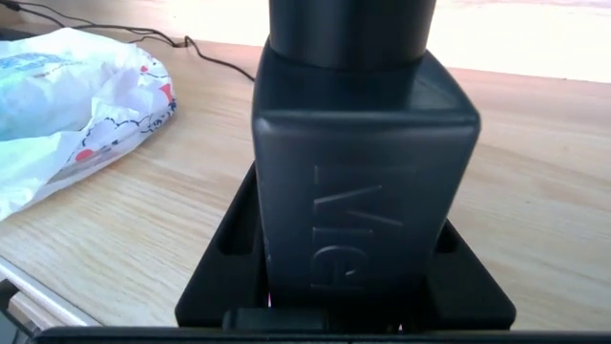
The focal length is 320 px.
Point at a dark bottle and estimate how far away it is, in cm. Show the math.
Location: (366, 118)
Opposite edges: (255, 153), (471, 153)
Size in the image = 471 − 255 = 216 px
Real size ≈ 3.6 cm
Distance from the camera = focal length × real size ÷ size in the image = 320 × 3.6 ÷ 216 = 5.3 cm
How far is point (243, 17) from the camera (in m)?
0.60
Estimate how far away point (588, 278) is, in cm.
19.1
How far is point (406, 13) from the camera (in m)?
0.06
